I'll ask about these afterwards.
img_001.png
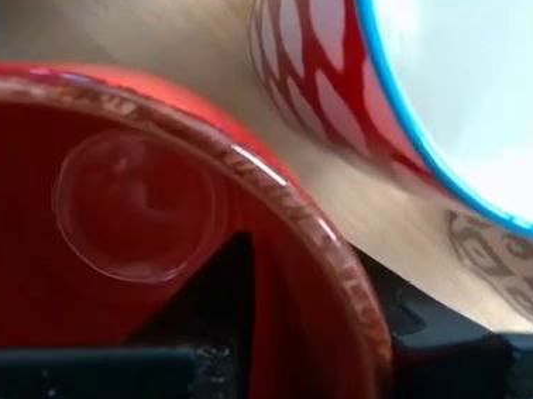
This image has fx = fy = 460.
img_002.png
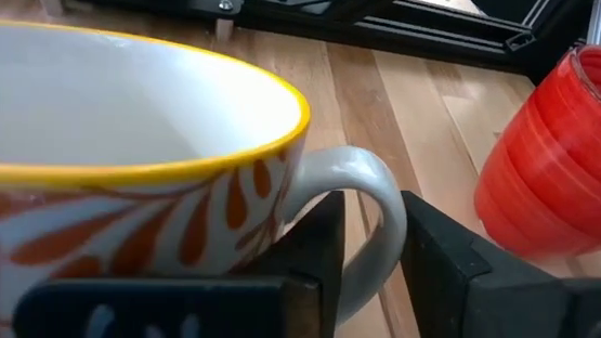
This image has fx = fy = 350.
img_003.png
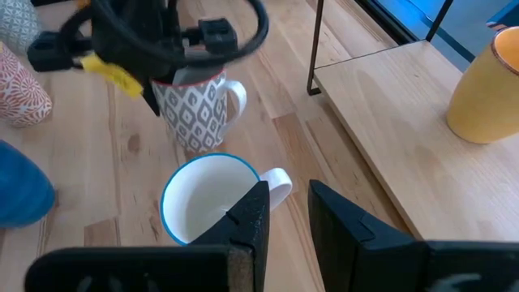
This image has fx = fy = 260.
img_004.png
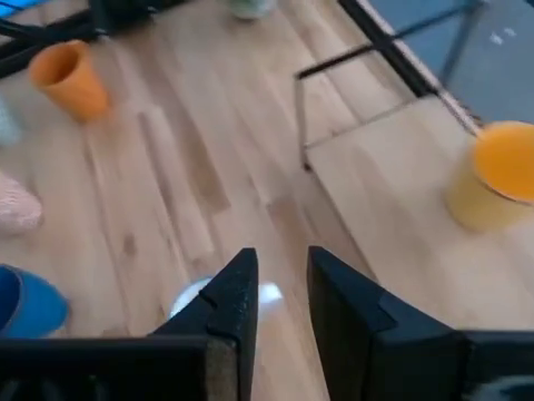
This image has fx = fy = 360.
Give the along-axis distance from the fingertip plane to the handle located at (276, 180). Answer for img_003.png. Roughly 11.3 cm.
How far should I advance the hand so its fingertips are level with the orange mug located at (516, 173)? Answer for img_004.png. Close to 21.7 cm.
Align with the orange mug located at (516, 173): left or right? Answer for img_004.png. Right.
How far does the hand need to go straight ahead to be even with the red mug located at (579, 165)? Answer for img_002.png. About 4.3 cm.
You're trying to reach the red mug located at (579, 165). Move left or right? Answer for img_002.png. The red mug located at (579, 165)? right.
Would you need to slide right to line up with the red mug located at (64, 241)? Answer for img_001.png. No
